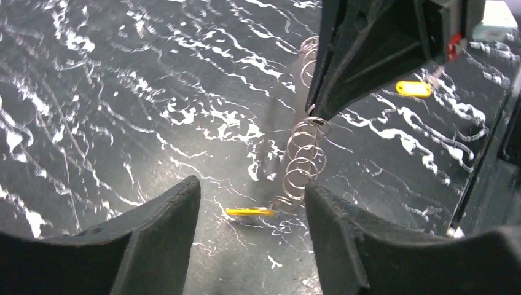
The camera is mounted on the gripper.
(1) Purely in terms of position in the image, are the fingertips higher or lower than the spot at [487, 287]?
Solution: higher
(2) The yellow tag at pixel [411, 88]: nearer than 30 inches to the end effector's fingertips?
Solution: yep
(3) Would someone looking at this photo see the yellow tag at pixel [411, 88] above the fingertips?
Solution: yep
